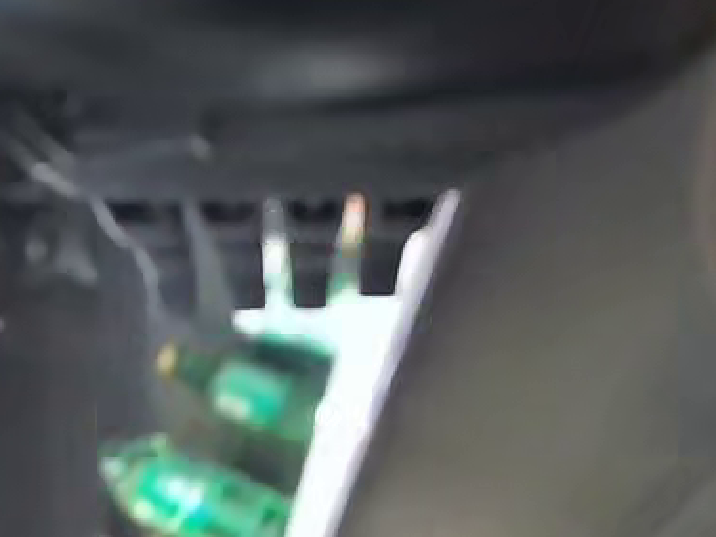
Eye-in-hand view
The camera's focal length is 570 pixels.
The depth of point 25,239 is 96 mm.
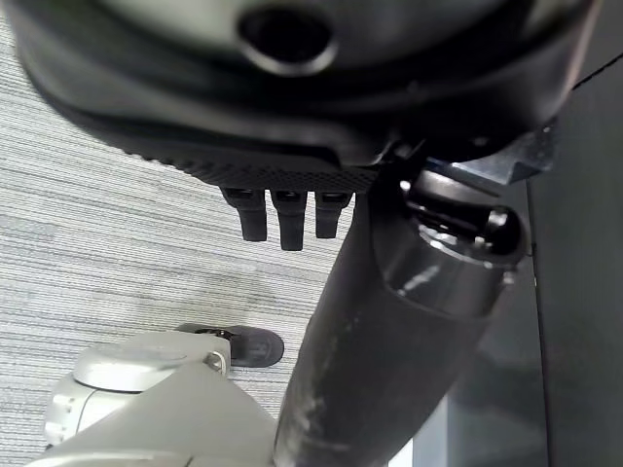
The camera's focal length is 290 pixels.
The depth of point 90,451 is 104 mm.
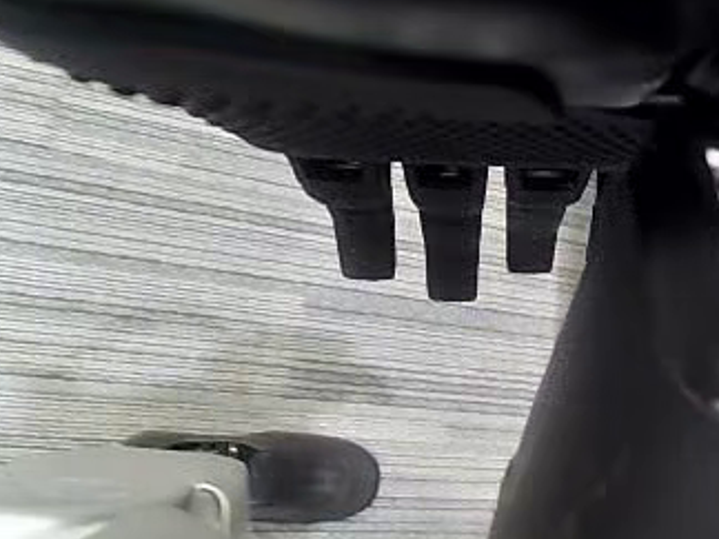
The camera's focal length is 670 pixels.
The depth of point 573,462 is 80 mm.
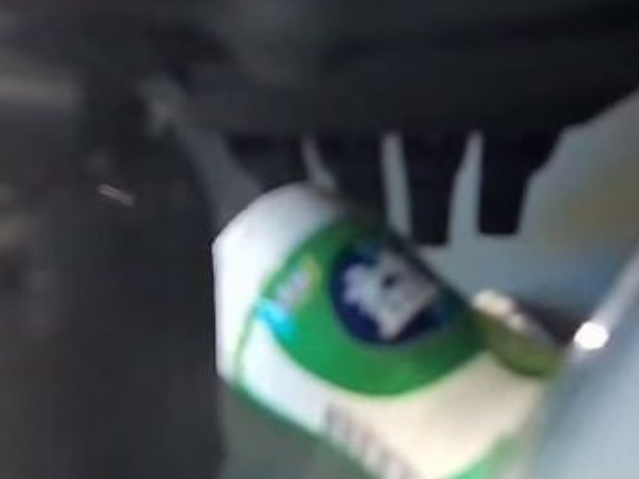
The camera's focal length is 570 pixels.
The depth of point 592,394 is 57 mm.
